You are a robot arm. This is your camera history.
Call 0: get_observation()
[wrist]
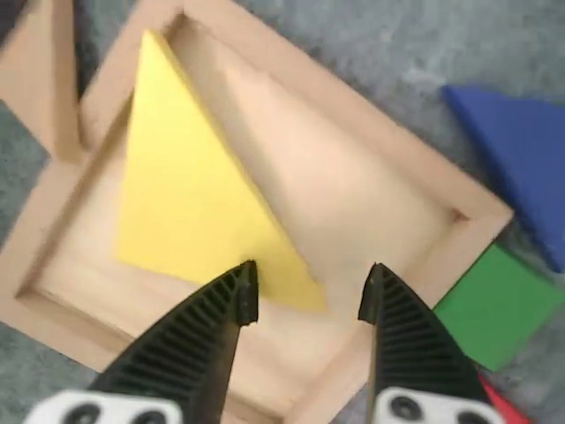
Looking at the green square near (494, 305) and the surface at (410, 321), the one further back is the green square near (494, 305).
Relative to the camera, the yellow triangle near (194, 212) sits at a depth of 13 centimeters.
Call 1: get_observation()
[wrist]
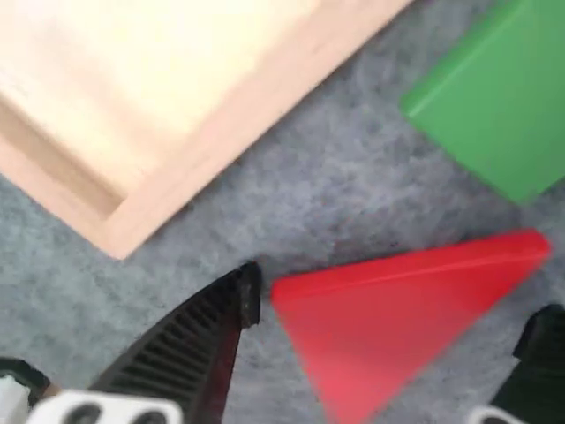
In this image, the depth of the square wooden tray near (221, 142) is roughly 9 centimeters.
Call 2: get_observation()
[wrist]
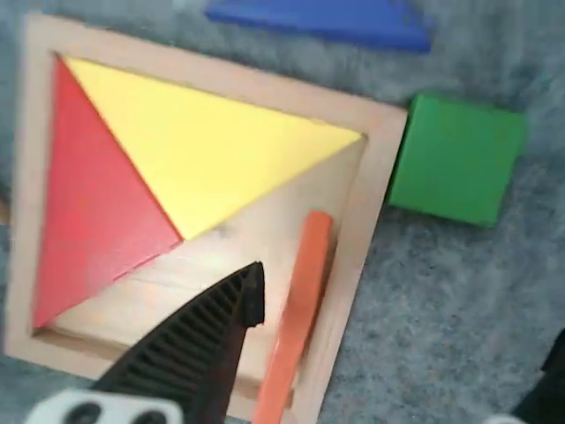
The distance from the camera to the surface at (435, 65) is 13 centimeters.
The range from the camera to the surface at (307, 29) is 13 centimeters.
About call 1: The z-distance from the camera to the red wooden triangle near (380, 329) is 12 centimeters.
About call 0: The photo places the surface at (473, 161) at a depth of 14 centimeters.
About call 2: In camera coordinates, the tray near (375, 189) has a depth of 14 centimeters.
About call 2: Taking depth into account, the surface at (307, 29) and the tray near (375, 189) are 6 centimeters apart.
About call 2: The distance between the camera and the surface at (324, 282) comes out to 15 centimeters.
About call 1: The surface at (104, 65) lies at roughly 9 centimeters from the camera.
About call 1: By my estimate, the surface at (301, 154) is 10 centimeters from the camera.
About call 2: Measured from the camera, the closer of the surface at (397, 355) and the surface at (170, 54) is the surface at (170, 54).
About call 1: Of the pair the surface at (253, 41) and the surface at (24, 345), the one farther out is the surface at (24, 345).
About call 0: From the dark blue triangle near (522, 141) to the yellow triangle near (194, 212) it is 10 centimeters.
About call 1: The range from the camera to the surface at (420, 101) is 8 centimeters.
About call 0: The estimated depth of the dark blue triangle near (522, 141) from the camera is 12 centimeters.
